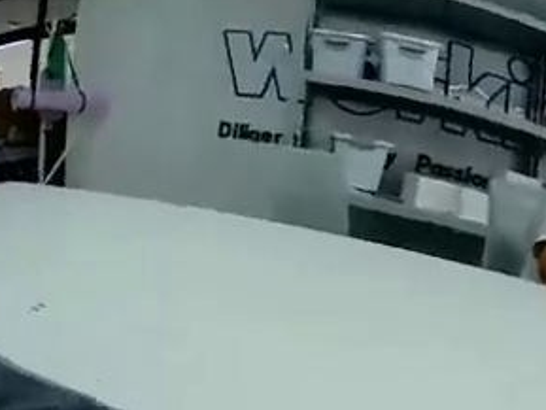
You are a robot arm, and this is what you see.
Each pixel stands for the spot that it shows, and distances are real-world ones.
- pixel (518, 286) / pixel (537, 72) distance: 2275 millimetres.
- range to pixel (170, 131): 2604 millimetres.
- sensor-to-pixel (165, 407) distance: 265 millimetres.
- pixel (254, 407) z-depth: 283 millimetres.
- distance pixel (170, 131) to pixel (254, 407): 2505 millimetres.
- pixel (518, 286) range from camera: 715 millimetres.
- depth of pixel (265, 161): 1387 millimetres.
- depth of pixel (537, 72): 2195 millimetres.
